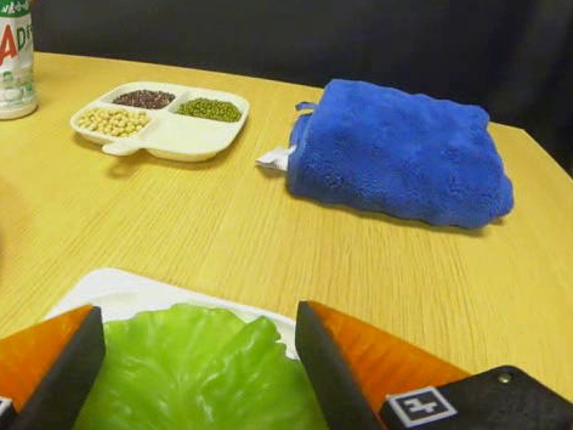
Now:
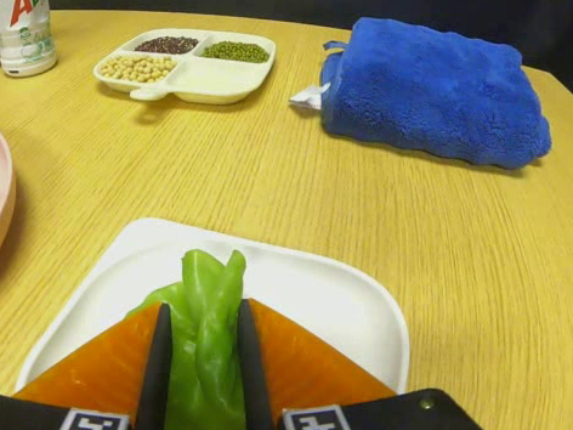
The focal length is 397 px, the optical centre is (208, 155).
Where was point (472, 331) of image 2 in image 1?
hidden
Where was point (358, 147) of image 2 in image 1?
[319, 208]
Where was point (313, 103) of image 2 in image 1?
[279, 164]
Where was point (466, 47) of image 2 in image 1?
[434, 110]
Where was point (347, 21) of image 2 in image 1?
[321, 80]
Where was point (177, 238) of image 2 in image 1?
[135, 288]
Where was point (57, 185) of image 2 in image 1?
[26, 230]
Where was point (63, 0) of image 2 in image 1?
[50, 43]
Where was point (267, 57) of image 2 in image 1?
[240, 116]
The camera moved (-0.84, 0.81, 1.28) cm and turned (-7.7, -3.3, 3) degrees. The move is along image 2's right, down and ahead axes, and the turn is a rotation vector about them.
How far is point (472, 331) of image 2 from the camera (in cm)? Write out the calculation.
Match in image 1: hidden, so can't triangulate
Depth ~ 14.5 cm
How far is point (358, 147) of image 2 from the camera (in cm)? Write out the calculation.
Match in image 1: (319, 208)
Lens distortion: too large to triangulate
Depth ~ 27.1 cm
